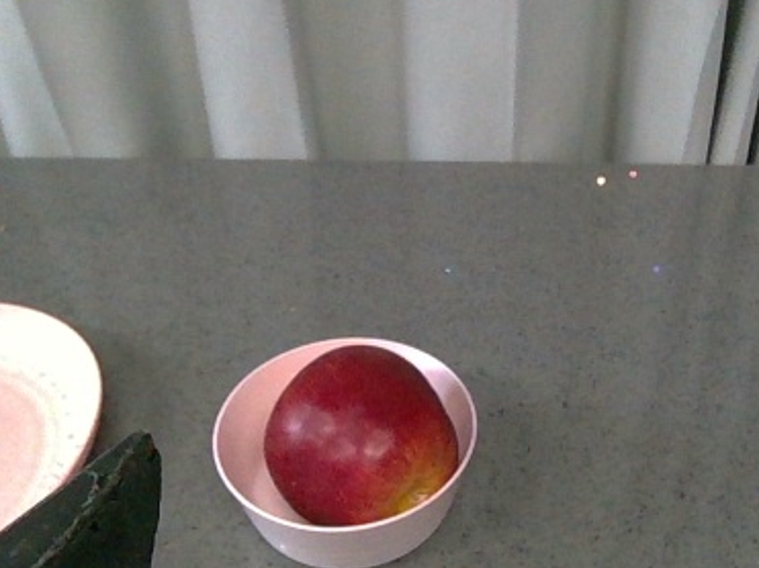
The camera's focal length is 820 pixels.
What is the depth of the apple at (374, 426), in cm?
36.5
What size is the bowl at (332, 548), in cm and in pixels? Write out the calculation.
Real size ≈ 11.9 cm
Opposite edges: (250, 517), (455, 374)
Size in pixels = √((455 − 250)² + (517 − 374)²) = 250 px
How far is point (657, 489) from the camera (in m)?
0.405
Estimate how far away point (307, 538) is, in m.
0.347
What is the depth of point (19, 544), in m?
0.077
